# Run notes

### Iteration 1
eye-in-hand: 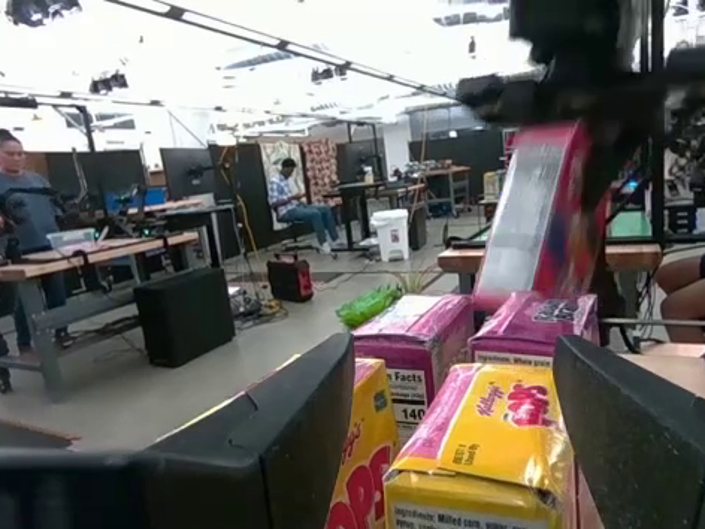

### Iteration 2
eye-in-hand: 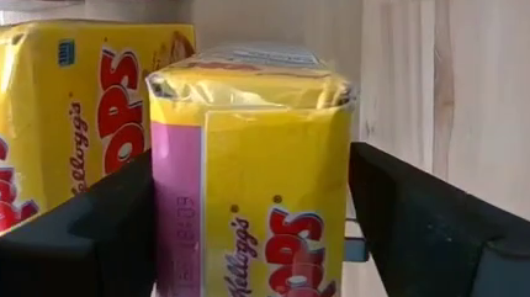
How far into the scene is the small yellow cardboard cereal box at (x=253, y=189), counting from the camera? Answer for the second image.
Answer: It's 3.0 inches away.
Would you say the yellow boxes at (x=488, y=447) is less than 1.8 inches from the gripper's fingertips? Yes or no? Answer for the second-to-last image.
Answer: Yes
